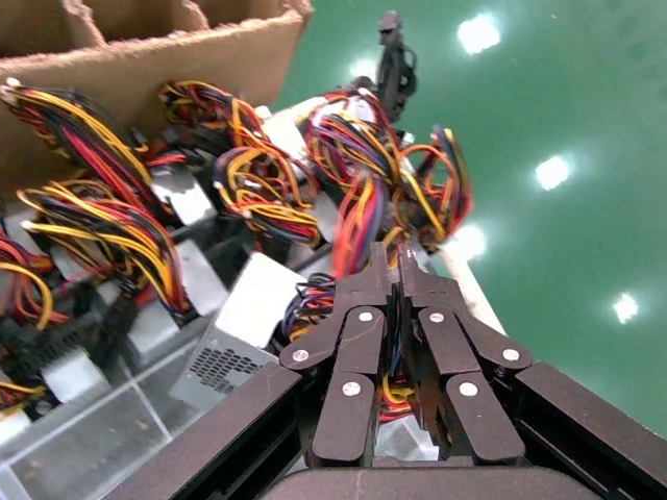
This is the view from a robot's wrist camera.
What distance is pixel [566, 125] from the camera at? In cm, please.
242.7
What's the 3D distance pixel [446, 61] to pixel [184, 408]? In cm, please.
205.6
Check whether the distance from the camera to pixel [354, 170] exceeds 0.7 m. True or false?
false
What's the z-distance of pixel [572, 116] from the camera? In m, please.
2.474
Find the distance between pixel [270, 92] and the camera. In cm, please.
54.1
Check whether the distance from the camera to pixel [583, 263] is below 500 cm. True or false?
true
